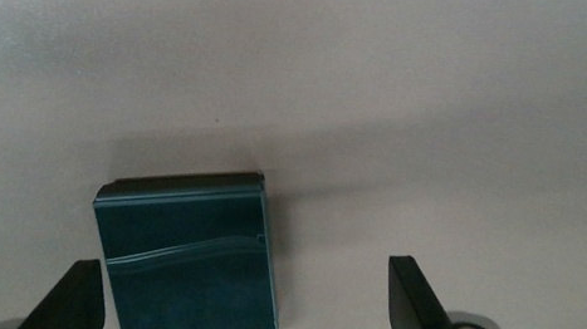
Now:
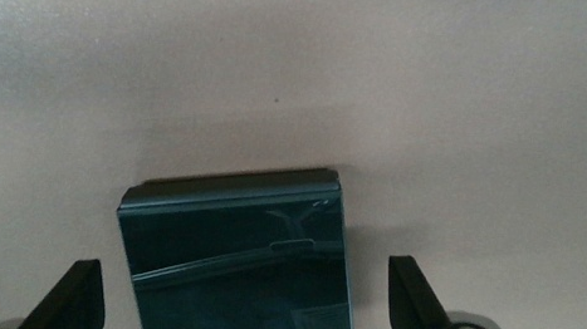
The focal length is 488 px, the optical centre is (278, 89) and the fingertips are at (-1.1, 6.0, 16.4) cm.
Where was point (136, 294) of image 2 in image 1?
[109, 275]
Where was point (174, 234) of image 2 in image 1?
[138, 224]
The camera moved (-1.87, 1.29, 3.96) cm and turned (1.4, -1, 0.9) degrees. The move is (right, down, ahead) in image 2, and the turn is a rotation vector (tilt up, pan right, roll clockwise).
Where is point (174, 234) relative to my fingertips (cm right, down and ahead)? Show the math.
Same point in image 1: (138, 224)
Lens distortion: small
Without the rotation = (138, 224) rotated by (-1.4, 1, -0.9) degrees = (148, 238)
Shift in x = 148 - 174 = -26 px
Pixels from centre = 148 - 278 = -130 px
Depth = (focal length * move right - pixels from centre * move ahead) / shift = (488 * (-1.87) - (-130) * 3.96) / (-26) = (-912.56 - (-514.8)) / (-26) = -397.76 / (-26) = 15.3 cm
Right of the camera = (x - centre x) * depth / focal length = (174 - 278) * 15.3 / 488 = -3.3 cm
Down from the camera = (y - centre y) * depth / focal length = (234 - 89) * 15.3 / 488 = 4.5 cm
Offset = (right, down, depth) - fingertips = (-3.3, 4.5, 15.3) - (-1.1, 6.0, 16.4) = (-2.2, -1.5, -1.1) cm
Is that point where the fingertips would close? maybe
